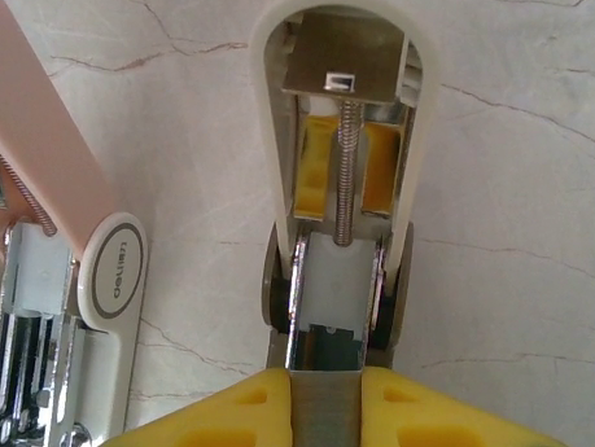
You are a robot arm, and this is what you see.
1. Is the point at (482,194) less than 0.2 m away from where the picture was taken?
yes
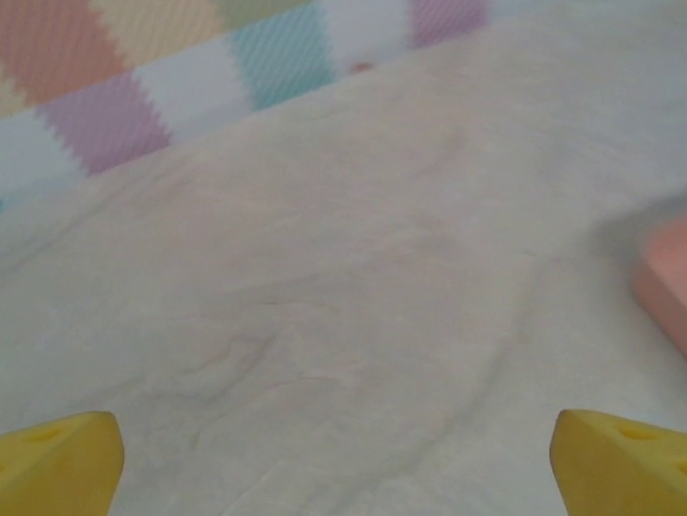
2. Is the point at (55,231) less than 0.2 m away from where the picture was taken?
no
